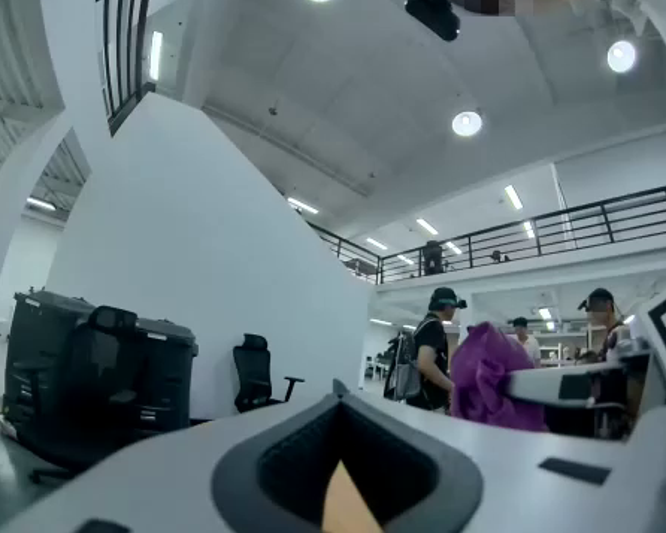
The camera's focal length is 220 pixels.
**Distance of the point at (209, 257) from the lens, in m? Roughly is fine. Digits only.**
2.2

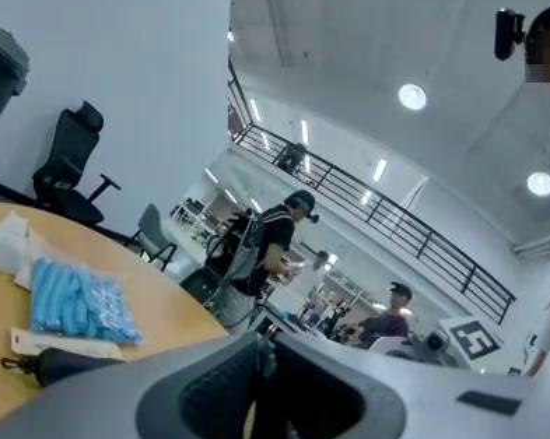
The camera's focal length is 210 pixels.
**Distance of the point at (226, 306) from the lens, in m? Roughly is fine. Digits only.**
1.2

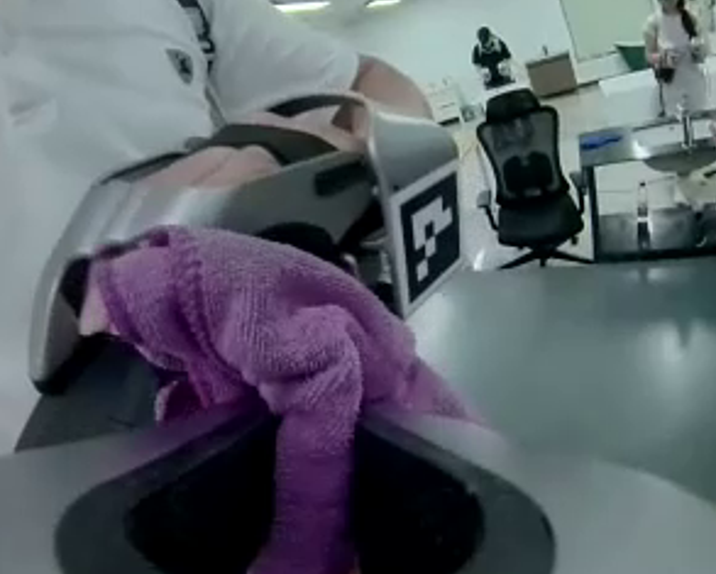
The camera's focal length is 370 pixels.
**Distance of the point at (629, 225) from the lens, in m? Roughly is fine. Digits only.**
1.7

